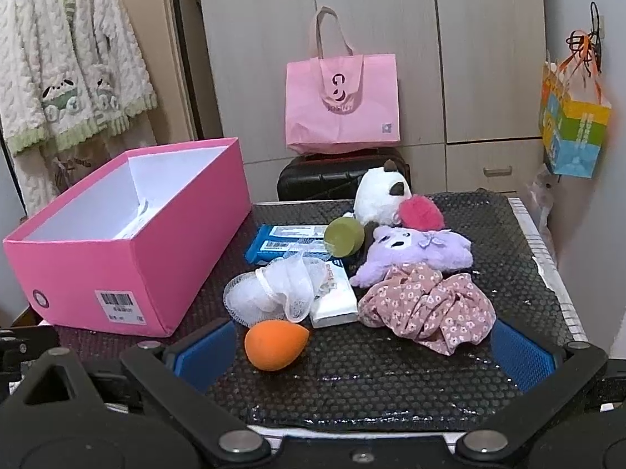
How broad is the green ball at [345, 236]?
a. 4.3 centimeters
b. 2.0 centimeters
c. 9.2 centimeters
a. 4.3 centimeters
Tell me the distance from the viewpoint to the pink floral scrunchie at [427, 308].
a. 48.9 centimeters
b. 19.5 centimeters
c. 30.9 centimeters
c. 30.9 centimeters
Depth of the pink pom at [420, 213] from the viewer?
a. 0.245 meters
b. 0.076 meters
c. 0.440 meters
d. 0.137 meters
c. 0.440 meters
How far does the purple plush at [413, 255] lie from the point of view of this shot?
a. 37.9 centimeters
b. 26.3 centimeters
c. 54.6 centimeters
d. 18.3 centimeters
a. 37.9 centimeters
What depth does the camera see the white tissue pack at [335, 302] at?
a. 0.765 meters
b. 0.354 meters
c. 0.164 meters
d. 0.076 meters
b. 0.354 meters
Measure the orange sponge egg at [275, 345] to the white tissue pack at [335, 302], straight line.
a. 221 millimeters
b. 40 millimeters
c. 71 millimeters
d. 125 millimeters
c. 71 millimeters
